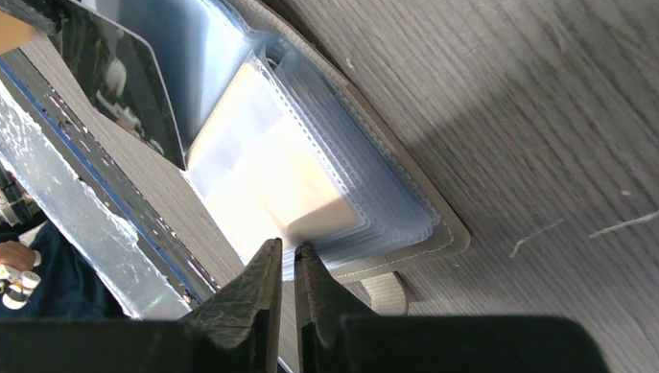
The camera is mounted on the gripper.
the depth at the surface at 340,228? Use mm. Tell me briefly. Looking through the camera, the surface at 340,228 is about 124 millimeters away.
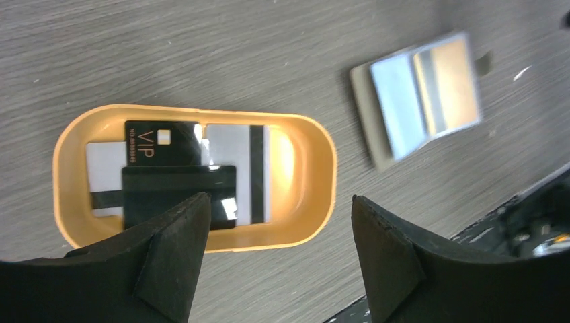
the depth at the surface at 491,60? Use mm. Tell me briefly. Looking through the camera, the surface at 491,60 is about 348 millimeters away.
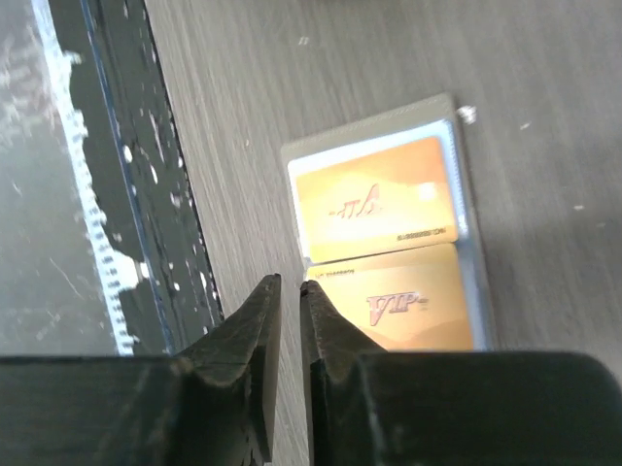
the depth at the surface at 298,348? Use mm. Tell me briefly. Looking through the camera, the surface at 298,348 is about 277 millimeters away.
